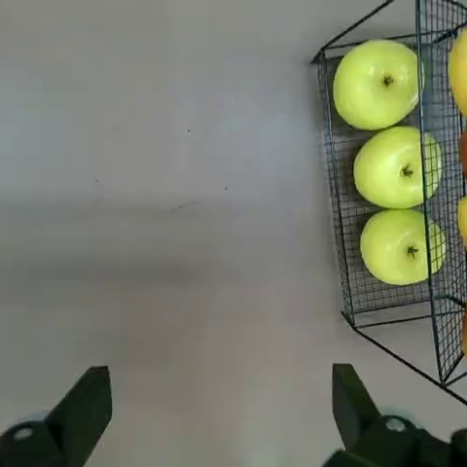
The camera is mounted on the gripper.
**Question:** Gripper needs to go left or right to reach the green apple at <394, 252>?
**Answer:** right

**Question:** Is the green apple at <394, 252> still farther away than 54 cm along the line the tool tip is pointing? True or false?
**Answer:** false

